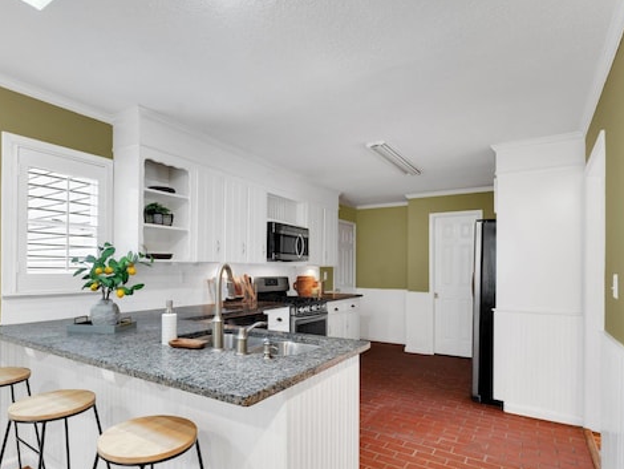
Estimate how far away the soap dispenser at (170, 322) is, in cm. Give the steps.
Endpoints: (169, 299), (169, 345)
Real size ≈ 23.2 cm
Size in pixels = 345 - 299 = 46 px
Focal length ≈ 400 px
Distance = focal length · real size / size in pixels = 400 · 23.2 / 46 = 201.7 cm
